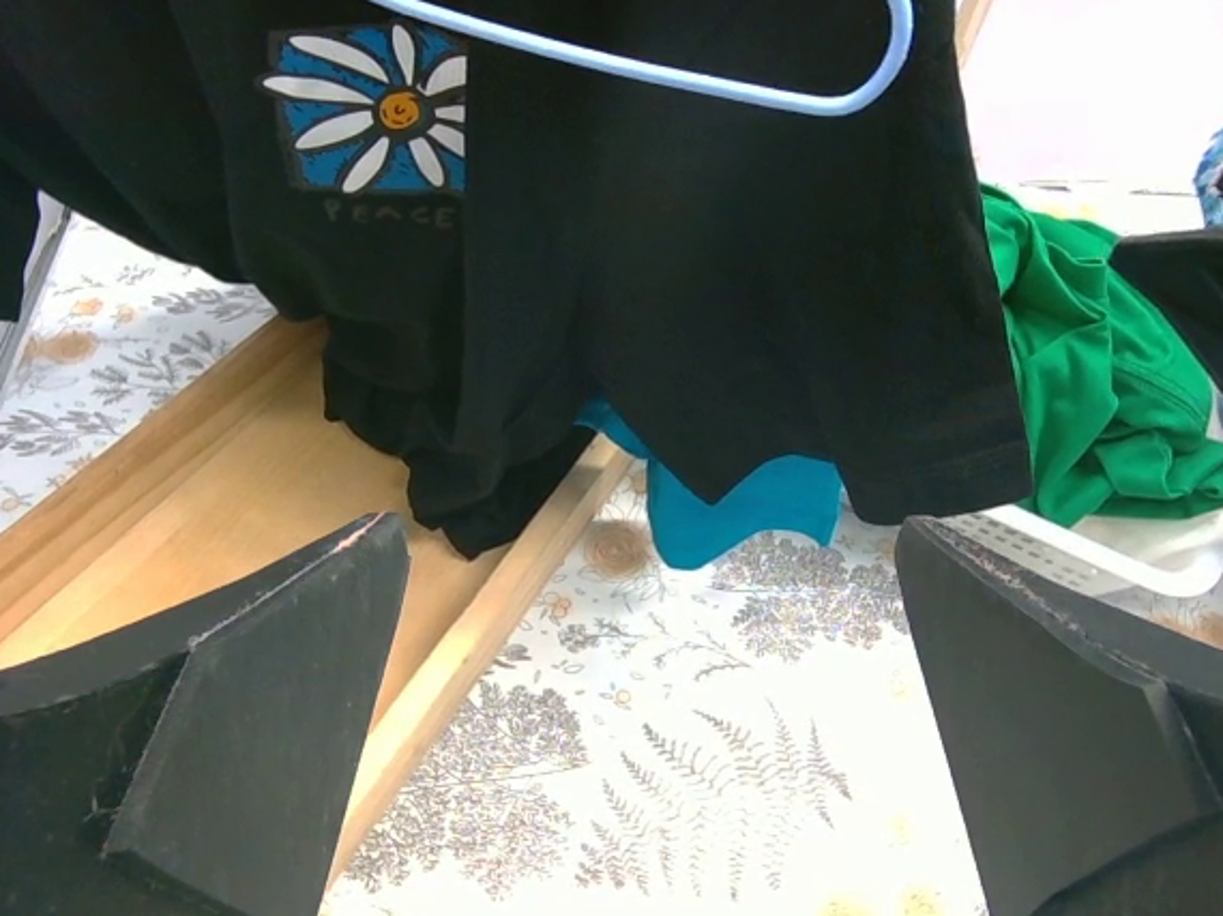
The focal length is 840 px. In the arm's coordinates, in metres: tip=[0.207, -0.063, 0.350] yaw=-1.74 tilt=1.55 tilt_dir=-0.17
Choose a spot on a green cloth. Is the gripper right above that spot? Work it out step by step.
Green cloth: at (1116, 395)
Going straight down, the gripper lands at: (539, 895)
Error right in the picture ≈ 0.271 m
Error up in the picture ≈ 0.215 m
Picture right, in the arm's axes = (cos(yaw), sin(yaw)) = (cos(-1.74), sin(-1.74)) = (-0.168, -0.986)
Picture up, in the arm's axes = (-sin(yaw), cos(yaw)) = (0.986, -0.168)
Move = error right · picture right + error up · picture up = 0.271 · (-0.168, -0.986) + 0.215 · (0.986, -0.168) = (0.166, -0.303) m
Target = tip + move = (0.207, -0.063) + (0.166, -0.303) = (0.373, -0.366) m
Distance to move = √(0.166² + (-0.303)²) = 0.345 m
Lined up (within 0.02 m)? 0.345 ≥ 0.02, so no
